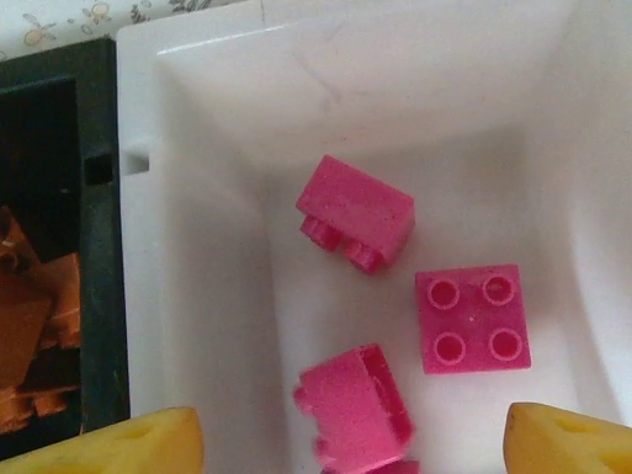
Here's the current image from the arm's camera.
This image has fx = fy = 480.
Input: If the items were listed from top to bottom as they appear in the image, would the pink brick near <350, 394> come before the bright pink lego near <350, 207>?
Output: no
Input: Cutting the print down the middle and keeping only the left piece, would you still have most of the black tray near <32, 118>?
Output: yes
